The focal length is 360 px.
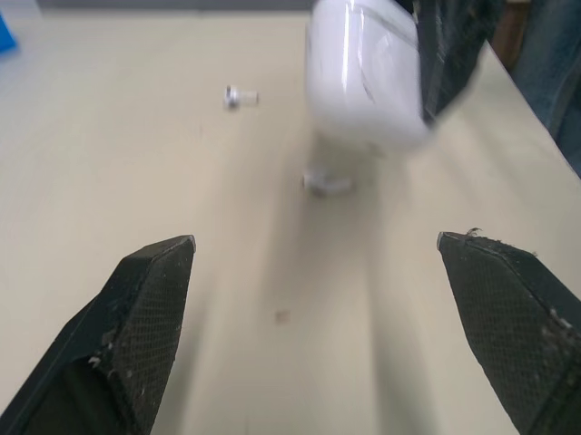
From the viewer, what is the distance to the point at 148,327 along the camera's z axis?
0.227 feet

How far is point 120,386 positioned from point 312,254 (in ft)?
0.416

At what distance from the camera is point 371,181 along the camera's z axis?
0.717 ft

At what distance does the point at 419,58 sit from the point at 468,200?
5.17 inches

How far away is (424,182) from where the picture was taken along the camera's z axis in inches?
8.60

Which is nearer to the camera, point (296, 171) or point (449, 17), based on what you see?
point (449, 17)

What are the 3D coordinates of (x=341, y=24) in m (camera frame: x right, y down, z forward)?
(0.014, -0.054, 0.099)

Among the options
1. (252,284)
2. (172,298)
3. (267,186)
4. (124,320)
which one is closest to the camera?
(124,320)

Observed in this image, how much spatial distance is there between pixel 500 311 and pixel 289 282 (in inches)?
4.15

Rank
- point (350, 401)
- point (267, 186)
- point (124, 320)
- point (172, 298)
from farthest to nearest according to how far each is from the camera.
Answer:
point (267, 186), point (350, 401), point (172, 298), point (124, 320)

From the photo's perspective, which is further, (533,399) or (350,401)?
(350,401)

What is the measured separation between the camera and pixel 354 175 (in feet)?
0.731

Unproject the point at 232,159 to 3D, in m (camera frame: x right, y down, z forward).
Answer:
(-0.039, -0.039, 0.237)

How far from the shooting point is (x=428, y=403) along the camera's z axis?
0.418 feet

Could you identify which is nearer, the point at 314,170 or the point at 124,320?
the point at 124,320

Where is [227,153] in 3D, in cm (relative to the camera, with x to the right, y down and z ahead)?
(-4.3, -4.3, 24.1)

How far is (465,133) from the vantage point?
0.845 feet

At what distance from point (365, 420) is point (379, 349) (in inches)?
1.09

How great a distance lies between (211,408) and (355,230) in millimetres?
109

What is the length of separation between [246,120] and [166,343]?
21.8 cm

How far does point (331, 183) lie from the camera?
217 mm

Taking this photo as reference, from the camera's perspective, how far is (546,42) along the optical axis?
2.719 feet

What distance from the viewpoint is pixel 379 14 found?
10.1 centimetres
